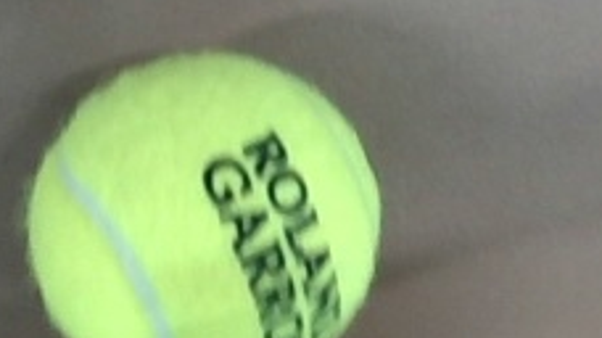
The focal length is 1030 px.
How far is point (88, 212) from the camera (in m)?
0.179
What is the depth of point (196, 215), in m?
0.178
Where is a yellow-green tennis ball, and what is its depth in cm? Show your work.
Pixel: (201, 199)
Opposite edges: (64, 131), (345, 324)
Size in the image = √((345 - 64)² + (324 - 131)²) = 341 px
Real size ≈ 6.3 cm
Distance from the camera = focal length × real size / size in the image = 1030 × 6.3 / 341 = 19.0 cm
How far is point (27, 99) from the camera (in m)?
0.225
